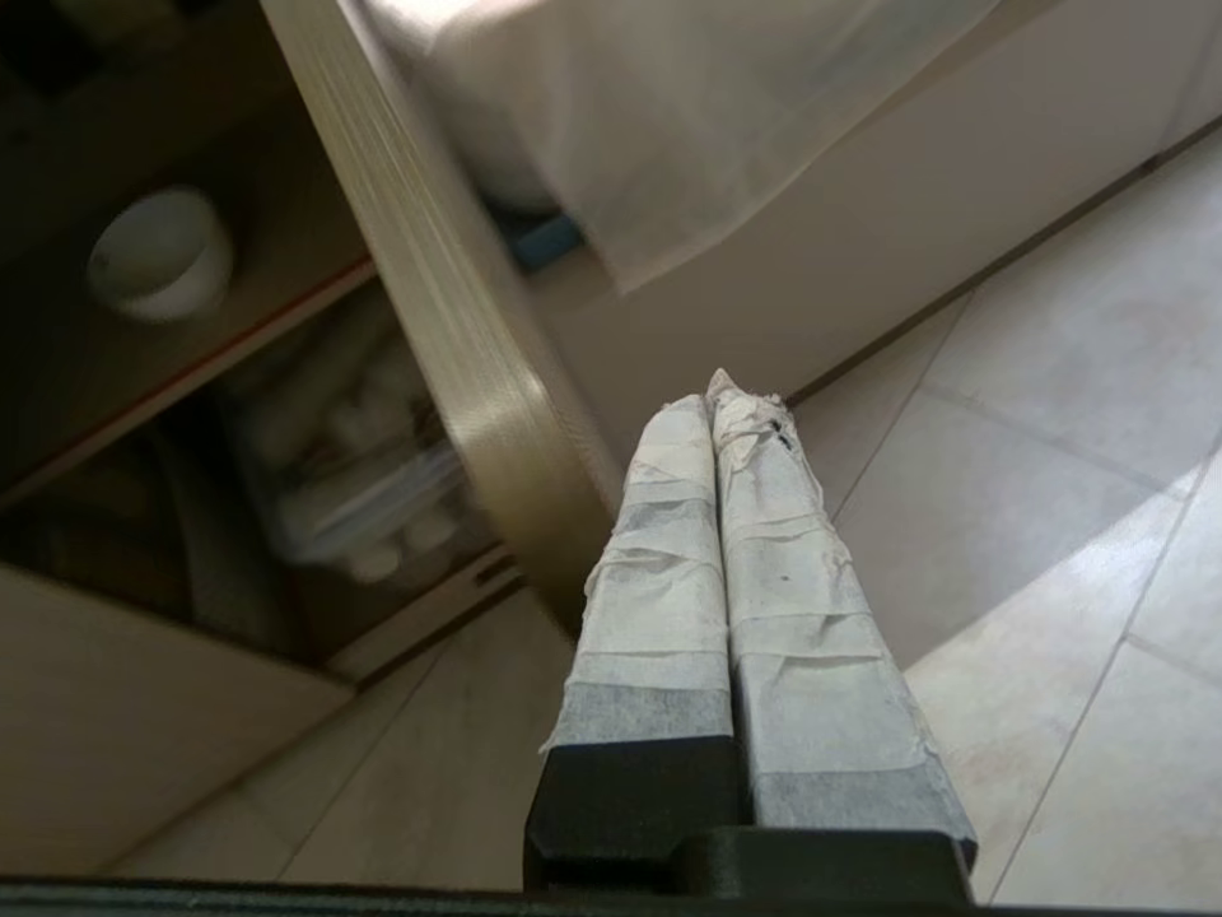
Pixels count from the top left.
I'm curious, is the dish seen at (161,255) narrower than 20 centimeters? Answer yes or no. Answer: Yes
For the white cloth seen at (691,115) to reach the dish seen at (161,255), which vertical direction in the image does it need to move? Answer: Down
Which horizontal direction does the white cloth seen at (691,115) take toward the dish seen at (161,255) in this image, right or left? Answer: Left
